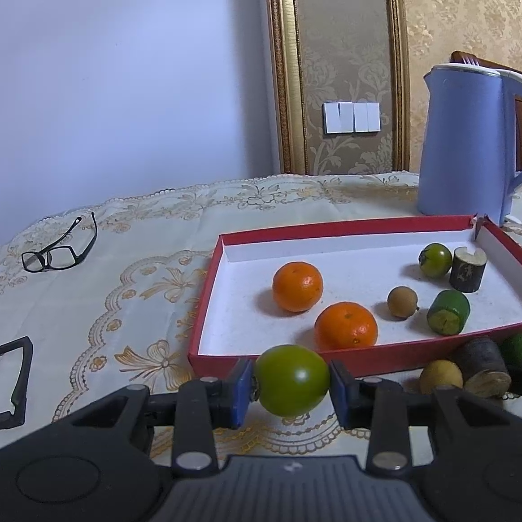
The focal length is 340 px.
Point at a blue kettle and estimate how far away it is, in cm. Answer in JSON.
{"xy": [467, 167], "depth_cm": 38.2}
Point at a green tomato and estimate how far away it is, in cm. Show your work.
Position in the image: (293, 375)
Edges: (257, 386), (329, 373)
Size in pixels = sqrt((329 - 257)^2 + (386 - 373)^2) = 73 px
Actual size: about 3.0 cm
Distance from the camera = focal length * actual size / size in pixels = 340 * 3.0 / 73 = 14.0 cm
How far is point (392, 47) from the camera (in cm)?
76.1
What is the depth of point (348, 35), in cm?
72.4
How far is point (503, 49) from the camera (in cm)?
86.3
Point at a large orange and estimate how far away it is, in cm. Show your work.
Position in the image: (345, 324)
Edges: (314, 327), (376, 322)
Size in pixels = sqrt((376 - 314)^2 + (327 - 322)^2) = 62 px
Actual size: about 4.4 cm
Distance from the camera = focal length * actual size / size in pixels = 340 * 4.4 / 62 = 24.1 cm
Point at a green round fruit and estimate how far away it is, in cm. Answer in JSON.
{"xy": [435, 260], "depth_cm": 30.1}
